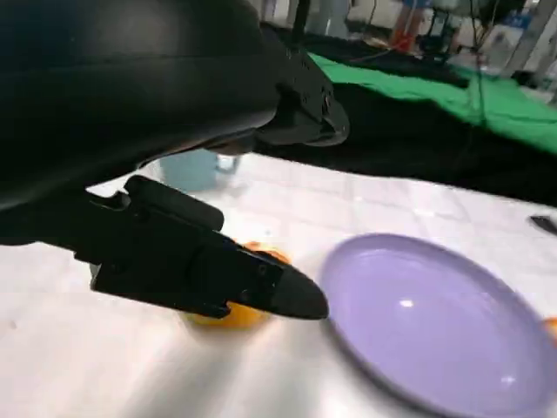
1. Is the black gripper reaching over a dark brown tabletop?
No, the surface under the gripper is white or very light, not dark brown.
2. How far does the plate at (435, 323) sit from the spot at (184, 392) in centimetres?
21.7 cm
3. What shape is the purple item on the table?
It is round, though it looks oval from this angle.
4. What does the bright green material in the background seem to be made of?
Fabric or cloth
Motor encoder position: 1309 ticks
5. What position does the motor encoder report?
The motor encoder reports 1309 ticks.
6. depth of the plate at (435, 323)
Answer in centimetres.
30.4 cm
